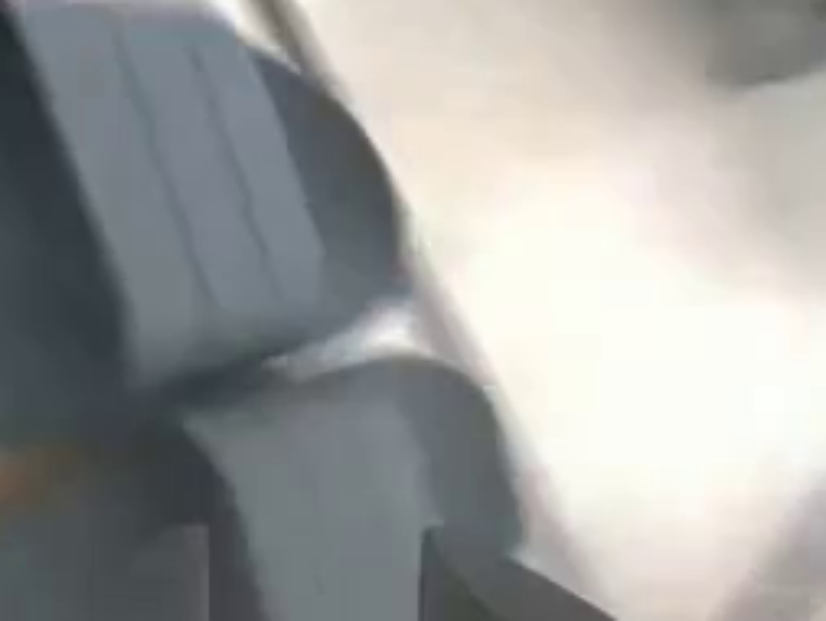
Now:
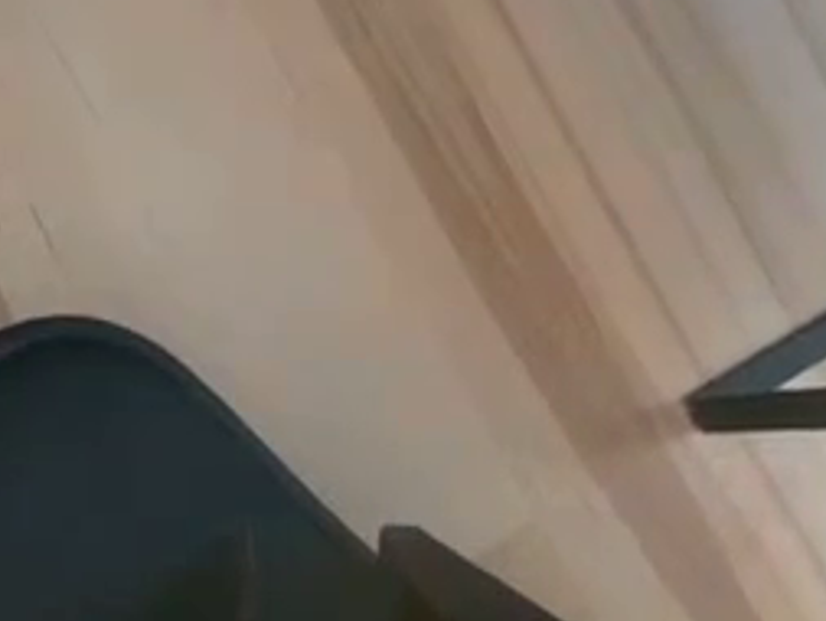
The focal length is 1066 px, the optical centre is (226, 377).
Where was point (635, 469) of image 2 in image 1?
out of view
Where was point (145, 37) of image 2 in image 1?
out of view
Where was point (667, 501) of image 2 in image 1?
out of view
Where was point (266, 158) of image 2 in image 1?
out of view
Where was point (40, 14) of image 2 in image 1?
out of view
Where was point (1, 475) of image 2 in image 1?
out of view
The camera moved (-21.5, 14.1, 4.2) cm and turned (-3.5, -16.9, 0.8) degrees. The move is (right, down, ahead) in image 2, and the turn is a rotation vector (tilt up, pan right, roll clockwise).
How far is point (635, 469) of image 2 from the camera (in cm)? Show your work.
Match in image 1: out of view, so can't triangulate
Estimated depth ≈ 28.9 cm
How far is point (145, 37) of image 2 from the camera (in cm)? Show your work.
Match in image 1: out of view, so can't triangulate
Estimated depth ≈ 26.1 cm
